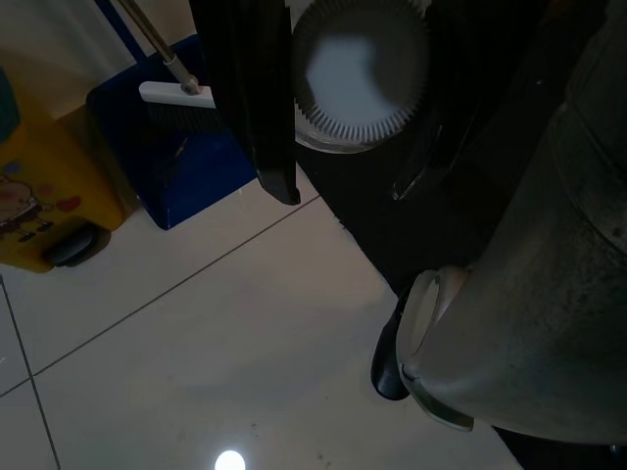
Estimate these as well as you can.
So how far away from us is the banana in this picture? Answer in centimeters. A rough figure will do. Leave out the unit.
banana not found
